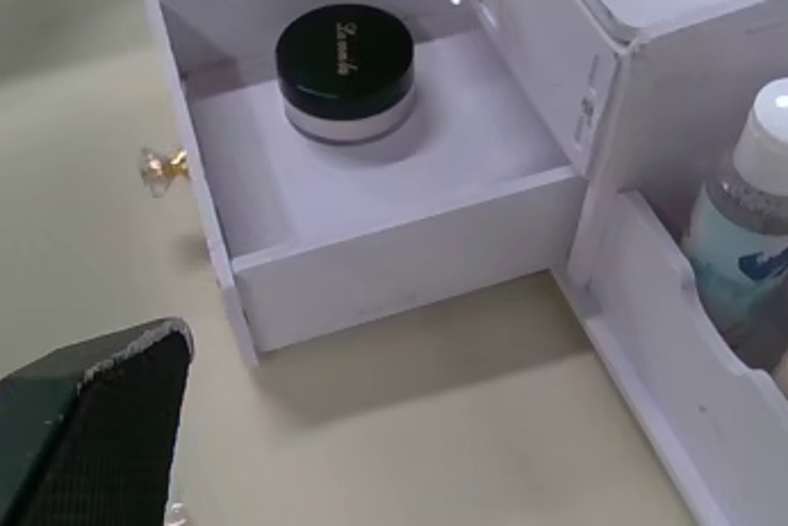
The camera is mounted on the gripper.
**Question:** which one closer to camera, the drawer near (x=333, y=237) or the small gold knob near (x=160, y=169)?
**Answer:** drawer

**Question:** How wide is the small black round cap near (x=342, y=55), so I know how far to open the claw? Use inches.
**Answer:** 2.0

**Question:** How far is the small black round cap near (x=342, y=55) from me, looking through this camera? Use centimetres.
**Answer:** 33.4

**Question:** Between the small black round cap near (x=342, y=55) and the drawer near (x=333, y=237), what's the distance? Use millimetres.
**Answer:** 98

